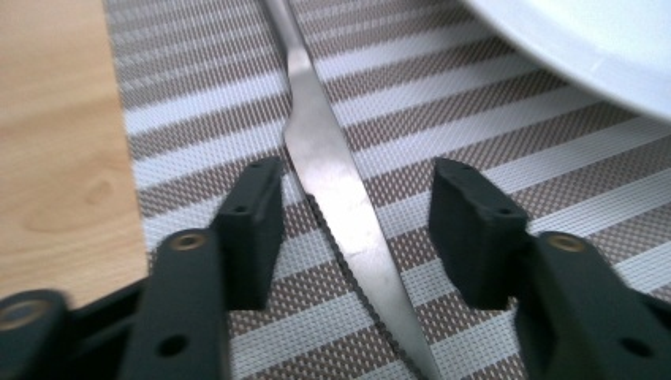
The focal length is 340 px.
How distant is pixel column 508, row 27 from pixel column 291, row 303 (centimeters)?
about 10.7 centimeters

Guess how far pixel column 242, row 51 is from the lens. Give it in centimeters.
about 14.2 centimeters

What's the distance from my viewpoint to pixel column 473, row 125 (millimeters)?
about 132 millimeters

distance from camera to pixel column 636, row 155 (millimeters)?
about 130 millimeters

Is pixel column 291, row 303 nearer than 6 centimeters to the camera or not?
no

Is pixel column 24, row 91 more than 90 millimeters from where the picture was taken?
yes

